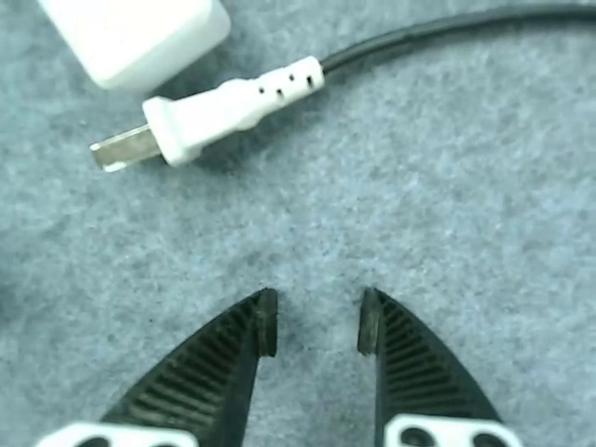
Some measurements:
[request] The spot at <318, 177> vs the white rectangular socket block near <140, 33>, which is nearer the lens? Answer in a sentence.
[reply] Of the spot at <318, 177> and the white rectangular socket block near <140, 33>, the camera is closer to the white rectangular socket block near <140, 33>.
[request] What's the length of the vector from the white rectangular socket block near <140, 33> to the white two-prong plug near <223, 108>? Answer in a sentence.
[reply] The direct distance between the white rectangular socket block near <140, 33> and the white two-prong plug near <223, 108> works out to 2 centimeters.
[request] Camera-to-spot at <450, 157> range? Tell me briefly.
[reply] The spot at <450, 157> is at a depth of 11 centimeters.
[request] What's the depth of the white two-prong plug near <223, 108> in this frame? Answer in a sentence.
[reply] The distance between the lens and the white two-prong plug near <223, 108> is 9 centimeters.
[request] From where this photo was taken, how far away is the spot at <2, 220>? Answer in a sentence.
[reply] From the lens, the spot at <2, 220> is about 12 centimeters away.
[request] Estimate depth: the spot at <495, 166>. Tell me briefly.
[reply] The spot at <495, 166> is at a depth of 11 centimeters.
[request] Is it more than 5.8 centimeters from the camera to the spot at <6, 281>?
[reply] yep
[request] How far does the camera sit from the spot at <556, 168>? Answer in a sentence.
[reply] The z-distance from the camera to the spot at <556, 168> is 11 centimeters.
